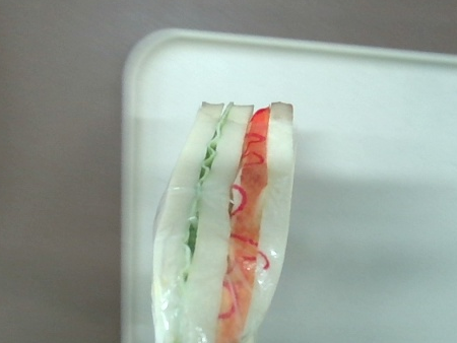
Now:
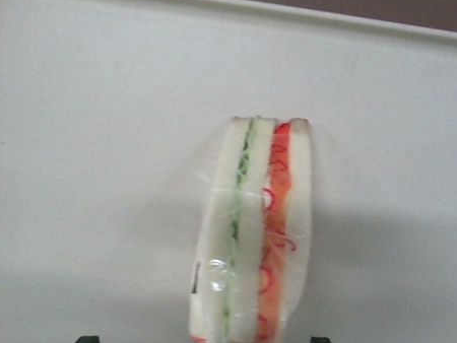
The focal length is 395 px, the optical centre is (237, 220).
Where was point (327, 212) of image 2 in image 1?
[449, 228]
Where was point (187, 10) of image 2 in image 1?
[333, 59]
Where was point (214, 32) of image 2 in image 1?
[357, 77]
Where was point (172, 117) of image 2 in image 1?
[316, 152]
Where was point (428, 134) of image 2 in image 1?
out of view
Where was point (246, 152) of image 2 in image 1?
moved
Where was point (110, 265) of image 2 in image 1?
hidden
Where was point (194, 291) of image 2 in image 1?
moved
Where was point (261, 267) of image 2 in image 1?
moved
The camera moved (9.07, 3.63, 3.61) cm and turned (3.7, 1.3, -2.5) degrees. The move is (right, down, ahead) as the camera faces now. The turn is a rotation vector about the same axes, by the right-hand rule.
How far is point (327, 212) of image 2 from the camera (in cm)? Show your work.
Match in image 1: (449, 228)
Lens distortion: small
With the camera's turn undone = (449, 228) rotated by (-3.7, -1.3, 2.5) degrees = (437, 262)
Shift in x = 437 - 327 = 110 px
Pixels from centre = 437 - 237 = 200 px
Depth = (focal length · move right - pixels from centre · move ahead) / shift = (395 · 9.07 - 200 · 3.61) / 110 = (3582.65 - 722) / 110 = 2860.65 / 110 = 26.0 cm
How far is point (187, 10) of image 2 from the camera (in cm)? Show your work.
Match in image 1: (333, 59)
Lens distortion: small
With the camera's turn undone = (333, 59) rotated by (-3.7, -1.3, 2.5) degrees = (328, 93)
Shift in x = 328 - 187 = 141 px
Pixels from centre = 328 - 237 = 91 px
Depth = (focal length · move right - pixels from centre · move ahead) / shift = (395 · 9.07 - 91 · 3.61) / 141 = (3582.65 - 328.51) / 141 = 3254.14 / 141 = 23.1 cm
